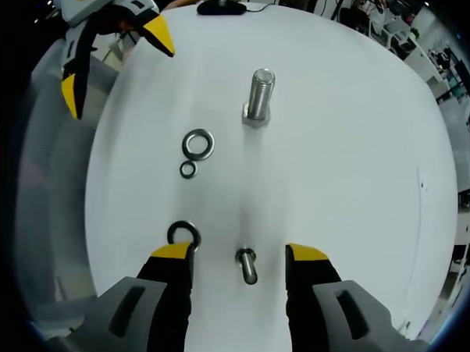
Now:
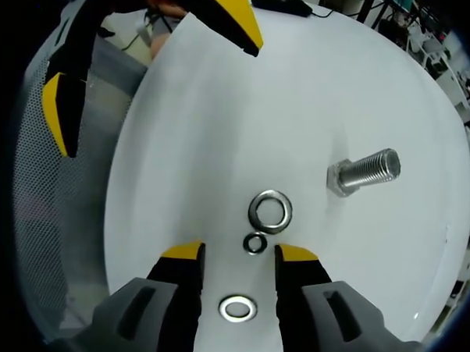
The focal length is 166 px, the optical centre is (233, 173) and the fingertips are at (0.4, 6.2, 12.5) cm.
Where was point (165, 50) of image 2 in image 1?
[132, 56]
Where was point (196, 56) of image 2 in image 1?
[153, 58]
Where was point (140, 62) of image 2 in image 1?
[113, 69]
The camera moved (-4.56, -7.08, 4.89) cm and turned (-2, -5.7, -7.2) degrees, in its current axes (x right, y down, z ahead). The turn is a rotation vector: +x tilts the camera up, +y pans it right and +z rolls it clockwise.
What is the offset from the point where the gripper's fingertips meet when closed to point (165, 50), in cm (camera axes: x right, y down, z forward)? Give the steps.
In image 1: (132, 56)
Lens distortion: too large to triangulate
Estimated depth ≈ 17.4 cm
Right of the camera ≈ -9.7 cm
Down from the camera ≈ -17.7 cm
From the fingertips = (right, down, depth) − fingertips = (-9.7, -17.7, 17.4) − (0.4, 6.2, 12.5) = (-10.1, -23.9, 4.9) cm
If I closed now, would that point be between the fingertips? no
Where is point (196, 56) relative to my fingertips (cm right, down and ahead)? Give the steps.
In image 1: (153, 58)
Lens distortion: too large to triangulate
Estimated depth ≈ 16.4 cm
Right of the camera ≈ -4.5 cm
Down from the camera ≈ -14.5 cm
From the fingertips = (right, down, depth) − fingertips = (-4.5, -14.5, 16.4) − (0.4, 6.2, 12.5) = (-4.9, -20.7, 3.9) cm
If I closed now, would that point be between the fingertips? no
